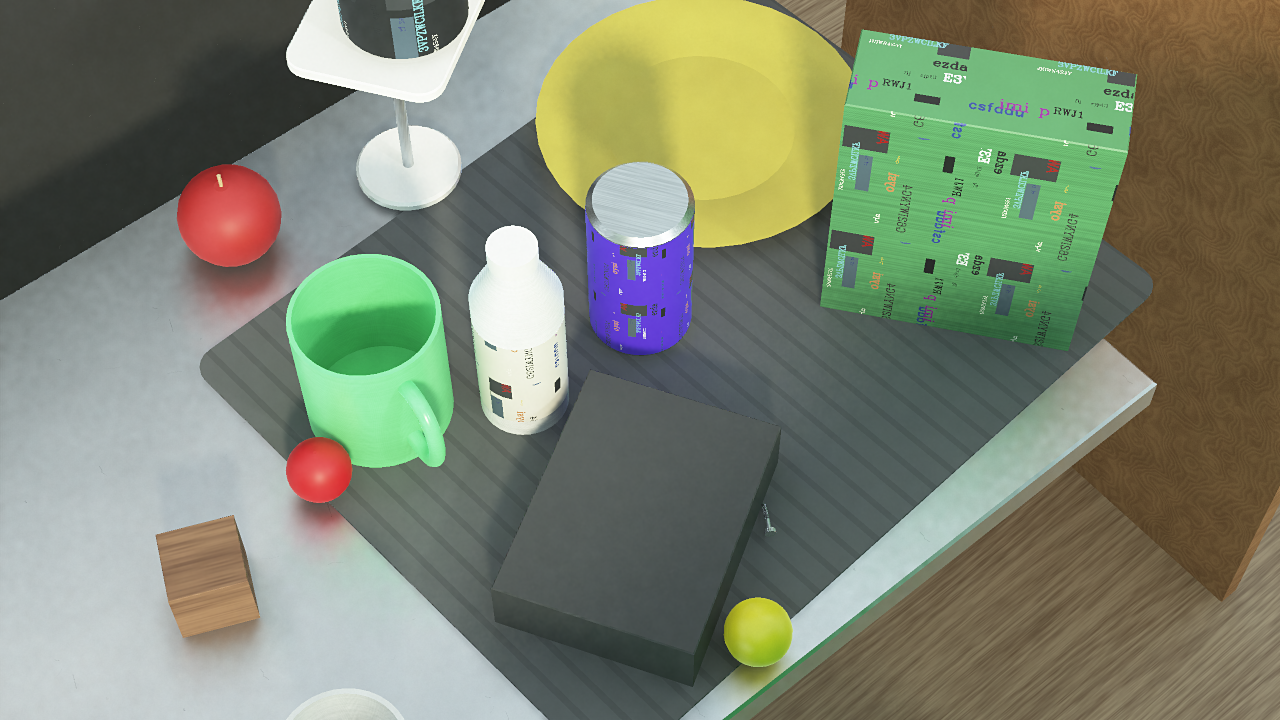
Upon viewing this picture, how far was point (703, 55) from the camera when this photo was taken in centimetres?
145.4

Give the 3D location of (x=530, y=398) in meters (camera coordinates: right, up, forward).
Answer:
(-0.067, -0.023, 1.248)

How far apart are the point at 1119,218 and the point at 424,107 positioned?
60.7 cm

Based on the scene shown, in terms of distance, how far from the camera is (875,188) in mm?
1226

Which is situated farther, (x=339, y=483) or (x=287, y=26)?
(x=287, y=26)

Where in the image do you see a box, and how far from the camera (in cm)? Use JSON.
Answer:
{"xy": [637, 527], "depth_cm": 119.5}

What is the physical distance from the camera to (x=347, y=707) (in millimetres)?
1079

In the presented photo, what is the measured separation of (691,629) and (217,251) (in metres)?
0.407

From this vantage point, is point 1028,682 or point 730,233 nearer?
point 730,233

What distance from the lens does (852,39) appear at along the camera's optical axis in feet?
6.135

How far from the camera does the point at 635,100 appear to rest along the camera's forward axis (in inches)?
56.34

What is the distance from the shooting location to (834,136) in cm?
140.2

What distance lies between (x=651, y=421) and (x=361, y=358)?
20.2 cm

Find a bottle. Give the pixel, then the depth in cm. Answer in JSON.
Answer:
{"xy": [519, 335], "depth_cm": 119.2}

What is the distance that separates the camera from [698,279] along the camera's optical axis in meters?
1.349

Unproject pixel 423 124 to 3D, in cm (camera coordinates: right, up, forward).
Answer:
(-15.0, 16.4, 142.7)

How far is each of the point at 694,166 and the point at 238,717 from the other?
0.483 metres

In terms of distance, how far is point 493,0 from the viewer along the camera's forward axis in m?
1.753

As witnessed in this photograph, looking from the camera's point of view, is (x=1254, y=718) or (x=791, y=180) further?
(x=1254, y=718)
